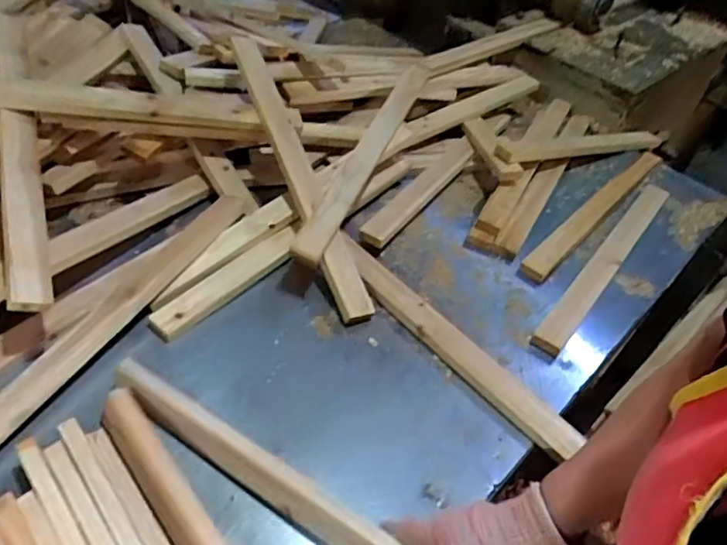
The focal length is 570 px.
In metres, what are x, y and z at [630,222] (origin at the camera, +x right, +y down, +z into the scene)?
(0.468, -0.087, 0.999)

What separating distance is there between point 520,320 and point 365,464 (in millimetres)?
321

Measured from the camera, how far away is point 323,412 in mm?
657

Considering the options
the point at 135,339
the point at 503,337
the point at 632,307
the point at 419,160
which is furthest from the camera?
the point at 419,160

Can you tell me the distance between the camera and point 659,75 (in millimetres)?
1252

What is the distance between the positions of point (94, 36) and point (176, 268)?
561 millimetres

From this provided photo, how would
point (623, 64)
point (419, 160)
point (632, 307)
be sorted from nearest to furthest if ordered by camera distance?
point (632, 307), point (419, 160), point (623, 64)

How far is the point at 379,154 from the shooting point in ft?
3.16

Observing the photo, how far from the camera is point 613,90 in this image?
117.4cm

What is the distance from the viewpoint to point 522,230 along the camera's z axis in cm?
94.8

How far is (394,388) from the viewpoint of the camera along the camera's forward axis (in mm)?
699

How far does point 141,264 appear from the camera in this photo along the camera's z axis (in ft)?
2.48

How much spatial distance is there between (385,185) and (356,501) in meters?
0.55

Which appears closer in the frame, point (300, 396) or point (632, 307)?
point (300, 396)

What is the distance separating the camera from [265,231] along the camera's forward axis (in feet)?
2.72

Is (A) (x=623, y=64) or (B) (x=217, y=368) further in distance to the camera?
(A) (x=623, y=64)

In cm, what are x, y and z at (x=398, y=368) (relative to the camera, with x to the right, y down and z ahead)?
(4.4, 12.2, 72.1)

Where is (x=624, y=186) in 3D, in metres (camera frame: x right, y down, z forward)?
(0.495, -0.162, 1.082)

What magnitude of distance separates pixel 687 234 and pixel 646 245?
106 millimetres

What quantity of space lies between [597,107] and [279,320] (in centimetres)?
83.8

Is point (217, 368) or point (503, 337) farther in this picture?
point (503, 337)

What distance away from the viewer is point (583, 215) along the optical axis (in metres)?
0.99

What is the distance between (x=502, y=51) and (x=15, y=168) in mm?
969
